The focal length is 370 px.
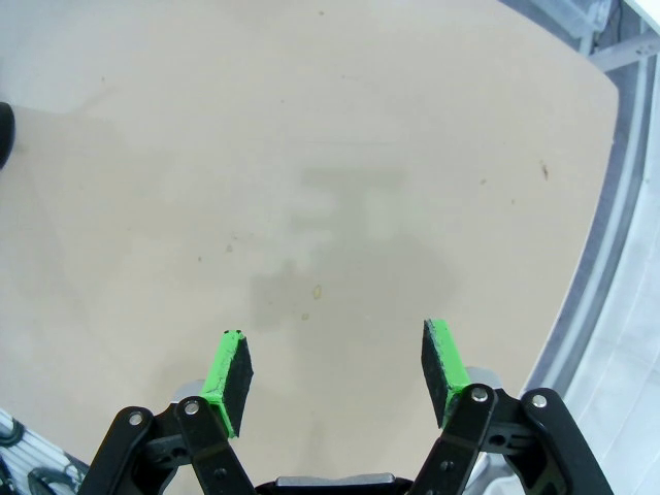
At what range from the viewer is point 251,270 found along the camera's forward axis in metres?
0.29

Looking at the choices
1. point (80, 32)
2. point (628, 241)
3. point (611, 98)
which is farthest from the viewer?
point (628, 241)

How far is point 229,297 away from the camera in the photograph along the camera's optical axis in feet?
0.97

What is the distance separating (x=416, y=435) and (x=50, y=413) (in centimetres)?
39.2

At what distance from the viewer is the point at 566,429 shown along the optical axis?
81 mm

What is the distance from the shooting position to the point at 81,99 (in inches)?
10.23

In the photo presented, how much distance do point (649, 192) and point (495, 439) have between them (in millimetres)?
1486

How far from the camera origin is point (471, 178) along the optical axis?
11.71 inches

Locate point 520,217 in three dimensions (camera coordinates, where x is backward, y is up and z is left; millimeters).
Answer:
(-306, 34, -171)

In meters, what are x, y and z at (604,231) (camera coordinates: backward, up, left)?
(-1.066, 0.082, -0.967)

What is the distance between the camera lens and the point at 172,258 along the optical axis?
288 mm

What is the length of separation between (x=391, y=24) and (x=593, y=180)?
9.74 inches

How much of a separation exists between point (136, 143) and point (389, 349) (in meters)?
0.28

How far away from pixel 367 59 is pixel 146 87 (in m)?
0.19

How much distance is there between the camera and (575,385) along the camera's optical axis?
3.288 feet

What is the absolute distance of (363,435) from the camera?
32.7cm

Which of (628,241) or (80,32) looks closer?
(80,32)

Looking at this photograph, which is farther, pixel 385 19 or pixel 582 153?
pixel 582 153

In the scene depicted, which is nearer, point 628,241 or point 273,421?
point 273,421

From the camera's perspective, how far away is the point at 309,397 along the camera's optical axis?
0.32 m

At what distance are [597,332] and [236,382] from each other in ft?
4.29

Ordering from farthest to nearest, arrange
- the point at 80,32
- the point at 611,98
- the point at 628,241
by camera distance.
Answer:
the point at 628,241, the point at 611,98, the point at 80,32

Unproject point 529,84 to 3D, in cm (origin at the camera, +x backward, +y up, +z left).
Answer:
(-28.8, 15.9, -18.5)
